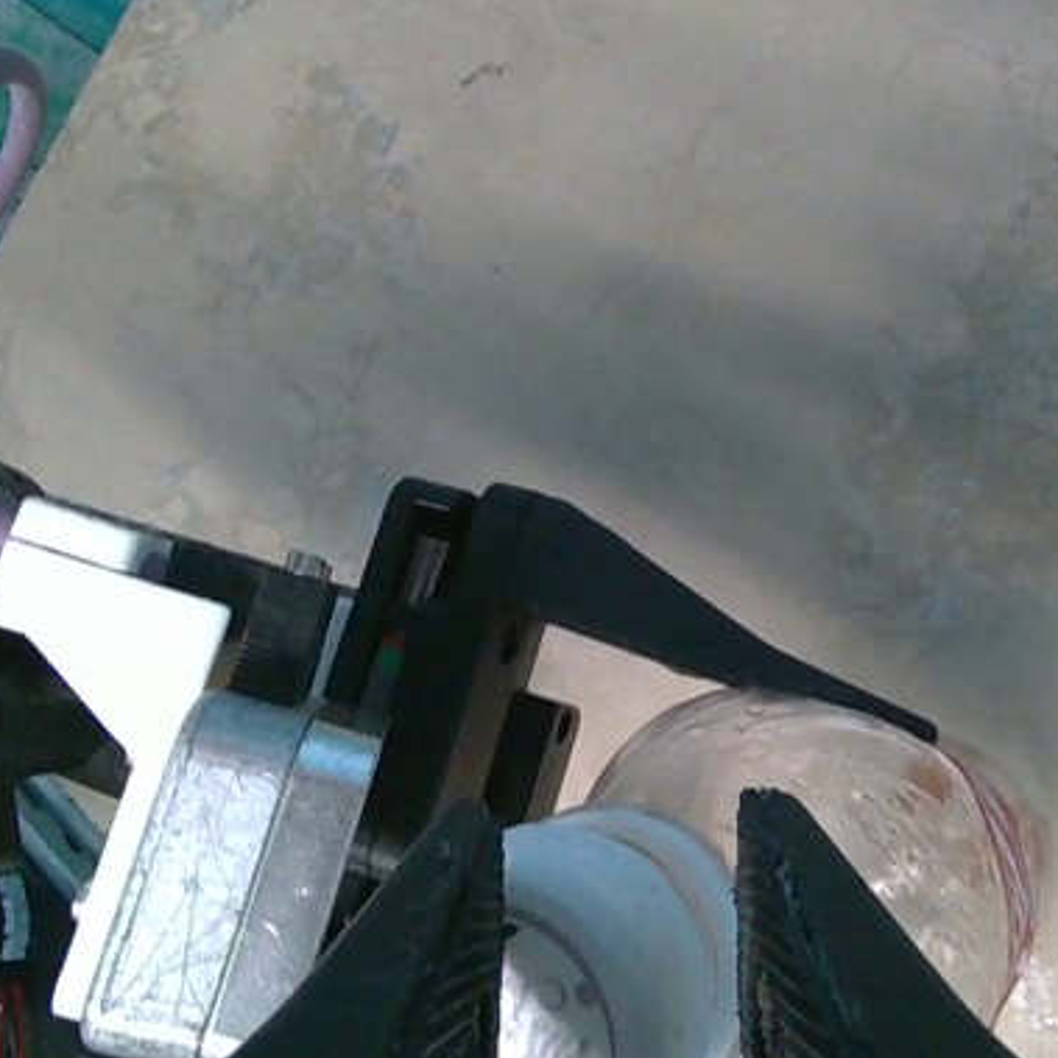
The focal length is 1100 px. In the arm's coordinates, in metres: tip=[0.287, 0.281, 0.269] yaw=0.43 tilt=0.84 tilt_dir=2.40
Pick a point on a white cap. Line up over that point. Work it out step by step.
White cap: pixel (621, 953)
Going straight down, the gripper lands at: (709, 841)
Offset right in the image ≈ -0.003 m
Offset up in the image ≈ -0.010 m
Image right, in the arm's axes = (cos(yaw), sin(yaw)) = (cos(0.43), sin(0.43)) = (0.909, 0.417)
Image up, in the arm's axes = (-sin(yaw), cos(yaw)) = (-0.417, 0.909)
Move = offset right · image right + offset up · image up = -0.003 · (0.909, 0.417) + (-0.010) · (-0.417, 0.909) = (0.001, -0.010) m
Goal = tip + move = (0.287, 0.281) + (0.001, -0.010) = (0.288, 0.271) m
Distance to move = √(0.001² + (-0.010)²) = 0.010 m
Lined up before moving (within 0.02 m)? 0.010 < 0.02, so yes
